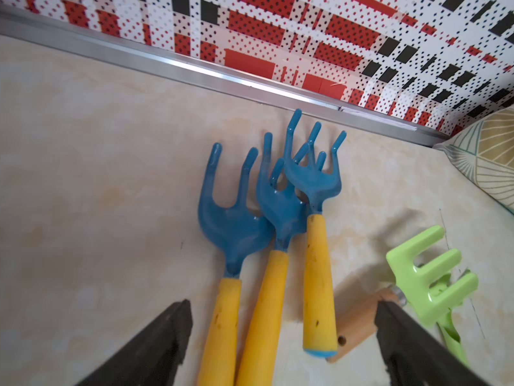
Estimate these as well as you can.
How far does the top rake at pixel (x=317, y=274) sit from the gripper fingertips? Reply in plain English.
About 9.0 centimetres straight-line.
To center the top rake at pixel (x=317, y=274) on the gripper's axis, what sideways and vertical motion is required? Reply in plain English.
The gripper should go 3.0 centimetres to the right and 5.0 centimetres down.
